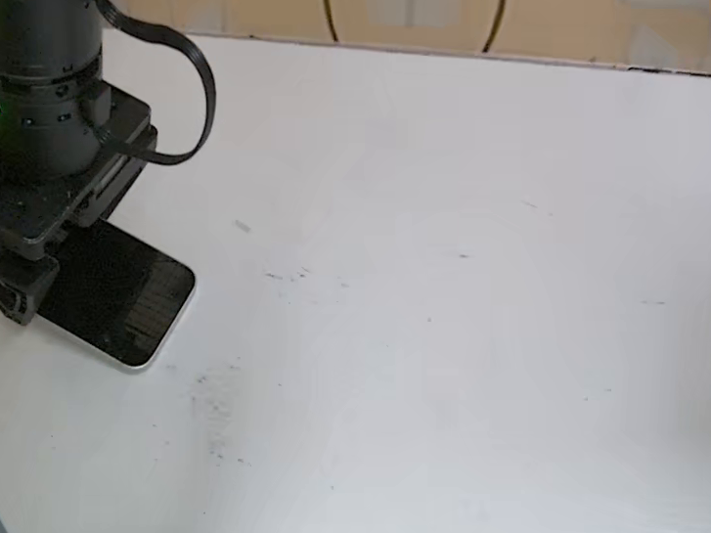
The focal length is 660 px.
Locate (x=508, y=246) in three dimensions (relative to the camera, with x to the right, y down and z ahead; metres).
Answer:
(0.085, -0.010, 0.399)

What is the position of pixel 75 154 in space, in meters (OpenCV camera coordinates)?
(-0.126, -0.047, 0.281)

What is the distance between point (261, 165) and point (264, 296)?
100mm

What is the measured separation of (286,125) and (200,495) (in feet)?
0.811

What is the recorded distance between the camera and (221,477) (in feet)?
1.060

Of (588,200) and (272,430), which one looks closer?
(272,430)

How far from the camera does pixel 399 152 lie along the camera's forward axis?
445 mm

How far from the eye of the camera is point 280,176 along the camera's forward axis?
0.435 m

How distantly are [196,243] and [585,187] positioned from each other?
0.241 meters

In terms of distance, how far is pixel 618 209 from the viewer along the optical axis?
0.412 meters

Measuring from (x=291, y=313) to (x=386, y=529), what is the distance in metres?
0.124

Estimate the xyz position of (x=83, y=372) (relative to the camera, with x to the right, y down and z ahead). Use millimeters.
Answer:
(-158, 57, 357)

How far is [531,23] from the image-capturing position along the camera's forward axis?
54.7 centimetres

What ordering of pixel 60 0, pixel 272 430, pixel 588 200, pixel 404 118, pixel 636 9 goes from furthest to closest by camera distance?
pixel 636 9
pixel 404 118
pixel 588 200
pixel 272 430
pixel 60 0

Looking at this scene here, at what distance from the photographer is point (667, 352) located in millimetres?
360

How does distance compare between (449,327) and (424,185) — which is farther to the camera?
(424,185)

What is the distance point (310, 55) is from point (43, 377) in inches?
11.56

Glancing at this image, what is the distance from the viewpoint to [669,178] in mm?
425

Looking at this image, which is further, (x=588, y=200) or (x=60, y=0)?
(x=588, y=200)

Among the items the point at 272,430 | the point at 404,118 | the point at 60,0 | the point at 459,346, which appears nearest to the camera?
the point at 60,0

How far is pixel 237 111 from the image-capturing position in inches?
18.58

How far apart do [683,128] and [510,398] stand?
0.216 meters

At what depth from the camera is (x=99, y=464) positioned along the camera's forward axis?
1.074ft
